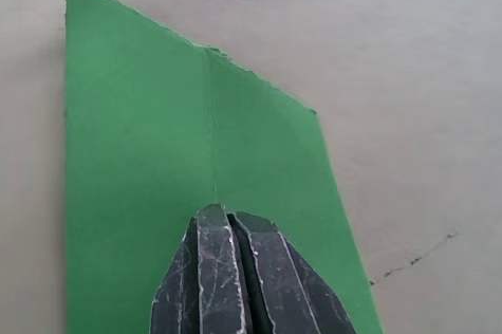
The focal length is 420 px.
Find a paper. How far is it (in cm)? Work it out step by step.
Position in the image: (177, 131)
Endpoints: (65, 192), (336, 191)
Span in pixels = √((336 − 65)² + (192 − 191)²) = 271 px
Actual span ≈ 7.3 cm
Distance = focal length × actual span / span in pixels = 420 × 7.3 / 271 = 11.3 cm
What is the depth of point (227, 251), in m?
0.072
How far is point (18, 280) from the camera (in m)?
0.107
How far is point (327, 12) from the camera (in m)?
0.146
